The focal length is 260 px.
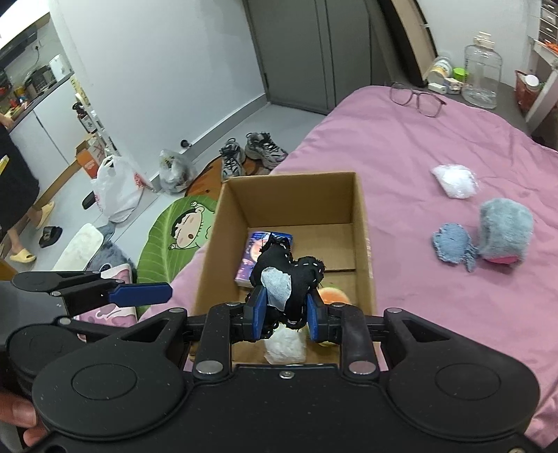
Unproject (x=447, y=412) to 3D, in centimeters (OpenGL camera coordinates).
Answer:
(3.3, -3.7, -3.6)

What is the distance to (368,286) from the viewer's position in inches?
8.28

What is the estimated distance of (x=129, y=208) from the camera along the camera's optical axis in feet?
3.837

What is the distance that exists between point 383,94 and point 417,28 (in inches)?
18.86

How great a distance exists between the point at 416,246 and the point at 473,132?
0.336m

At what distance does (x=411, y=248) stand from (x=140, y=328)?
1.048 feet

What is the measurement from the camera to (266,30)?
3.813 ft

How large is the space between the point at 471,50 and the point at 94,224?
1844 mm

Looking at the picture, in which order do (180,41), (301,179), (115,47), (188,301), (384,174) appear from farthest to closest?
(180,41), (115,47), (384,174), (188,301), (301,179)

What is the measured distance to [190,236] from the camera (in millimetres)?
1014

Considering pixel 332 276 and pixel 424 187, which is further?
pixel 424 187

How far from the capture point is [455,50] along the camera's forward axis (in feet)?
2.251

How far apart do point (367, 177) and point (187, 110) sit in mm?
1159

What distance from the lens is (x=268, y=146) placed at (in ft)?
3.705

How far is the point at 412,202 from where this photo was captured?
13.99 inches

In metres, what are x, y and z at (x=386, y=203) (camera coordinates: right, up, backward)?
(0.148, 0.039, -0.364)

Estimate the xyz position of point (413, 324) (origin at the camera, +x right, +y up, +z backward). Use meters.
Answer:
(0.045, -0.033, -0.080)

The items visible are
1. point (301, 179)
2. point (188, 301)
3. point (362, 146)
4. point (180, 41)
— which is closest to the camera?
point (301, 179)

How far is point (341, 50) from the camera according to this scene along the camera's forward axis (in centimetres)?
102.8

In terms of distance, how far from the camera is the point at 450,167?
0.349 metres

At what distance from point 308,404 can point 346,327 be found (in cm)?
3.8

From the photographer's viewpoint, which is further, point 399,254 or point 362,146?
point 362,146

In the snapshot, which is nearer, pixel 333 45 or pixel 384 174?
pixel 384 174
